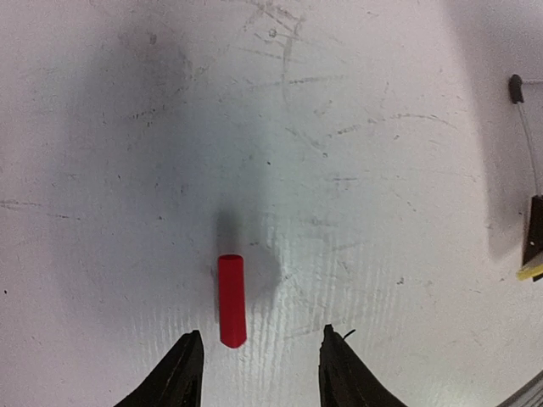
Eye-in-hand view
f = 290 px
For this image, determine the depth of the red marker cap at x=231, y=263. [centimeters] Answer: 12.1
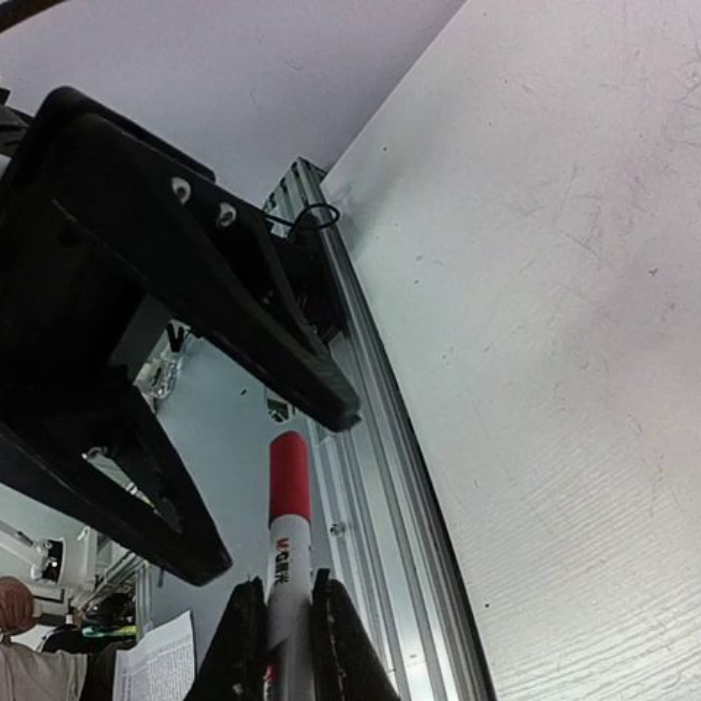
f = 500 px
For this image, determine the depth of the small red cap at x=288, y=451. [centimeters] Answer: 14.4
